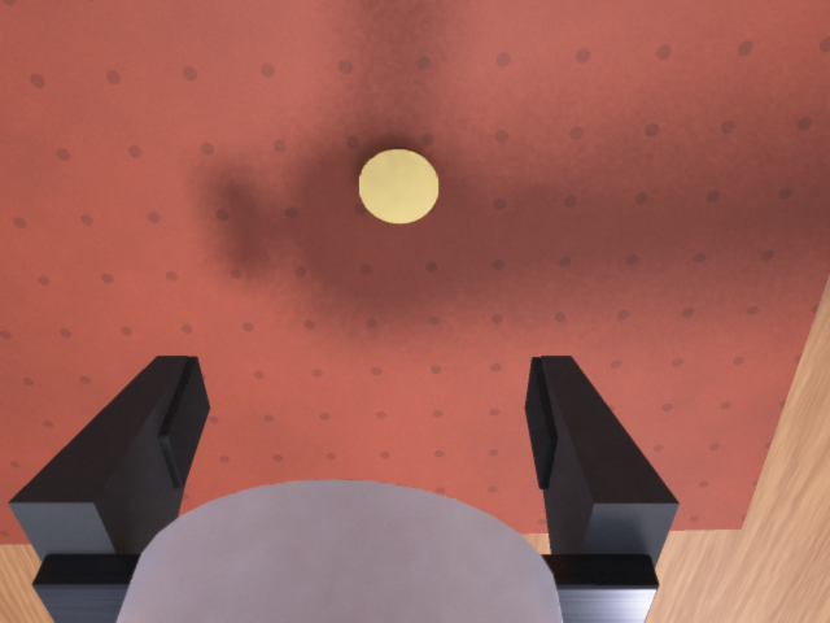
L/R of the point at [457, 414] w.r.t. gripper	Right
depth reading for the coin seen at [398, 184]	20.0 cm
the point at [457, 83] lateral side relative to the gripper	Right
